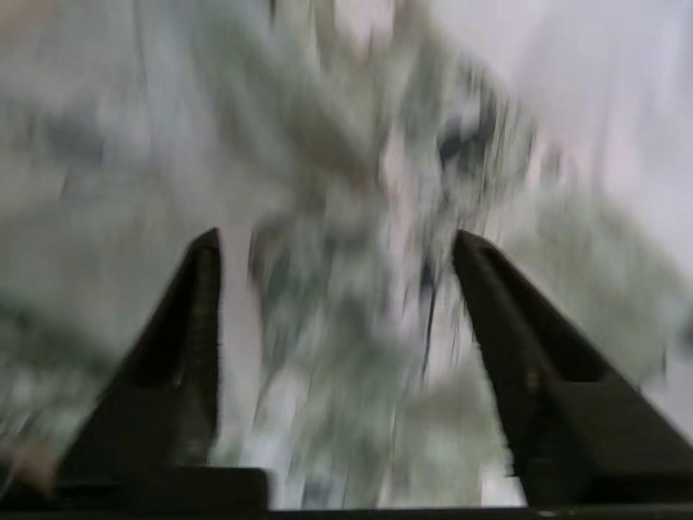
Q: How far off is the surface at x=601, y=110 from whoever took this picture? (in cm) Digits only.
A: 22.3
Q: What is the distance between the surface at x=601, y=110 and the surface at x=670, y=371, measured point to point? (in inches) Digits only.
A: 4.7
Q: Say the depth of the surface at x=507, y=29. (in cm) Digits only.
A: 22.8
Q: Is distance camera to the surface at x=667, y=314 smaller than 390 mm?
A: Yes
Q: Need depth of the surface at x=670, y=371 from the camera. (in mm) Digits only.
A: 210
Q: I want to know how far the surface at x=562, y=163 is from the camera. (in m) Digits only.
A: 0.227
